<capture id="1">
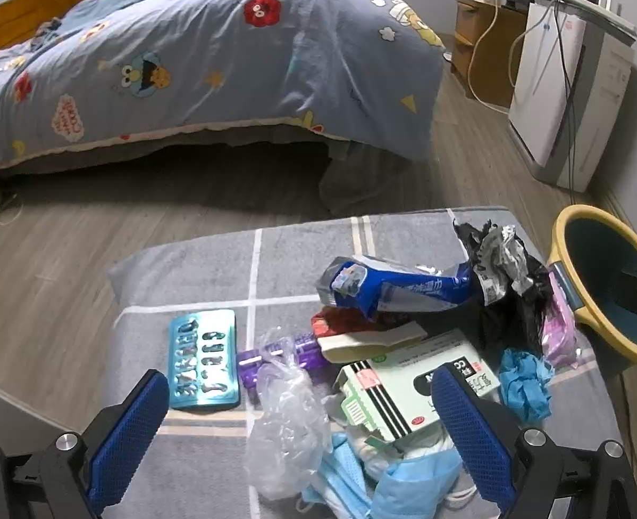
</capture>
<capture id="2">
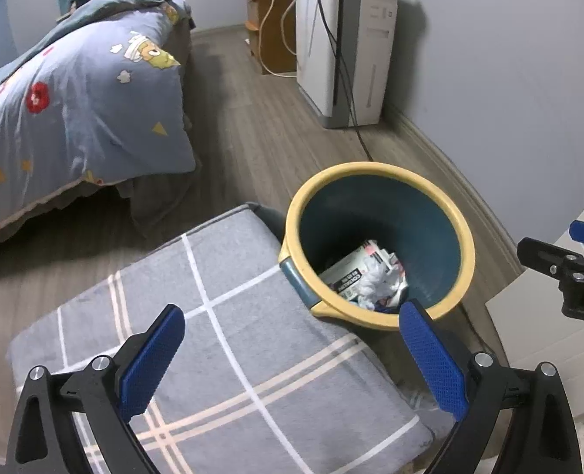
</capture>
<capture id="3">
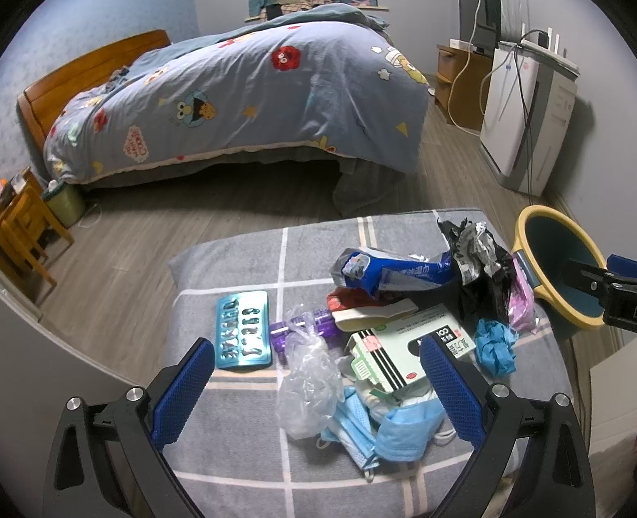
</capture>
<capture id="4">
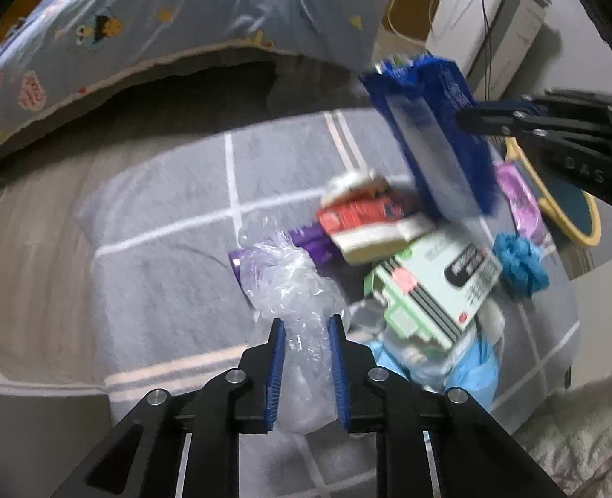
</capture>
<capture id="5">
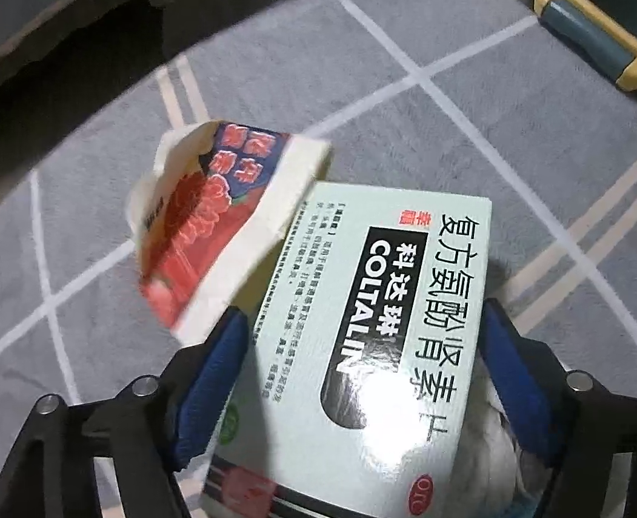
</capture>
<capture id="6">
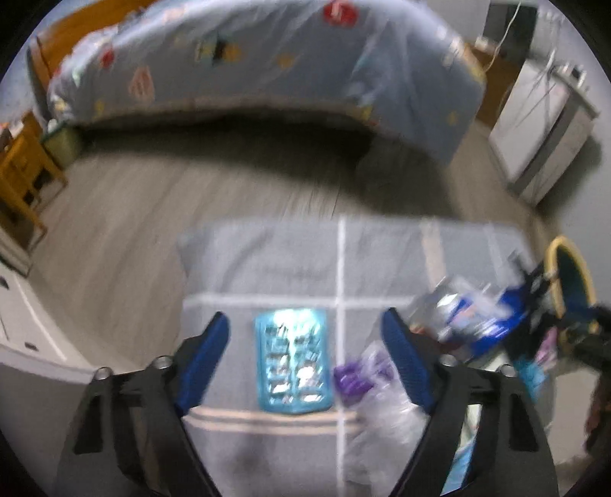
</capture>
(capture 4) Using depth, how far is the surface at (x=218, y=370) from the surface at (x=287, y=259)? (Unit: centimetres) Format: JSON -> {"value_cm": 10.3}
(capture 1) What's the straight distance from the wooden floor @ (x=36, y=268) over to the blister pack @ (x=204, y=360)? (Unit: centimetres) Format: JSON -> {"value_cm": 80.2}
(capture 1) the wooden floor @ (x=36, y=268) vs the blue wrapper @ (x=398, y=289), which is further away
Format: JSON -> {"value": "wooden floor"}
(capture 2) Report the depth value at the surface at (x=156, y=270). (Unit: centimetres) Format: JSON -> {"value_cm": 33.2}
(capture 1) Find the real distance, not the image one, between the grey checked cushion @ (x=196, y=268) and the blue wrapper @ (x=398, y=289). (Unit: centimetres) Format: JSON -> {"value_cm": 23.5}
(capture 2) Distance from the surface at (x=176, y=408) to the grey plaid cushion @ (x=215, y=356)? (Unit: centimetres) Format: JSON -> {"value_cm": 8.1}
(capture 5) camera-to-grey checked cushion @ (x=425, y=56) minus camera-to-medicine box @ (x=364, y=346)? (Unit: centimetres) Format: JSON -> {"value_cm": 7.8}
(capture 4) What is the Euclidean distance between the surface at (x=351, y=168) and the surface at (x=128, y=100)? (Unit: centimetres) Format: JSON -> {"value_cm": 88.9}
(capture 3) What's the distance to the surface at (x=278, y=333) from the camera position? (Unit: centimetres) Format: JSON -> {"value_cm": 26.0}
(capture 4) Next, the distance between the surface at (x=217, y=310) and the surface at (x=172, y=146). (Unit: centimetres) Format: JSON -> {"value_cm": 53.8}
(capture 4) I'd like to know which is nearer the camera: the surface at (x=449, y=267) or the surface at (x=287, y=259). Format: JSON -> {"value": "surface at (x=287, y=259)"}
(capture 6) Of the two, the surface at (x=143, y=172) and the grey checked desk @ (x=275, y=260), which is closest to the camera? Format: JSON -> {"value": "grey checked desk @ (x=275, y=260)"}
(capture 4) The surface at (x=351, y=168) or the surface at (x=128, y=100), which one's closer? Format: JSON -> {"value": "surface at (x=351, y=168)"}
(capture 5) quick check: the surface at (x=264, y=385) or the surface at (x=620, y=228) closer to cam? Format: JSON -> {"value": "surface at (x=264, y=385)"}
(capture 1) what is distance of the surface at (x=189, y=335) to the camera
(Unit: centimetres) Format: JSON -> {"value_cm": 29.5}
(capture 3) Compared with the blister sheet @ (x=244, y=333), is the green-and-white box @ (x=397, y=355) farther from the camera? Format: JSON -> {"value": false}
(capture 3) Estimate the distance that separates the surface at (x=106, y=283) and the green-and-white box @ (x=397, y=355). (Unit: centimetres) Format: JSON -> {"value_cm": 91.7}
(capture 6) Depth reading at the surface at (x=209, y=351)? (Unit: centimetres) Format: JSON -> {"value_cm": 8.5}
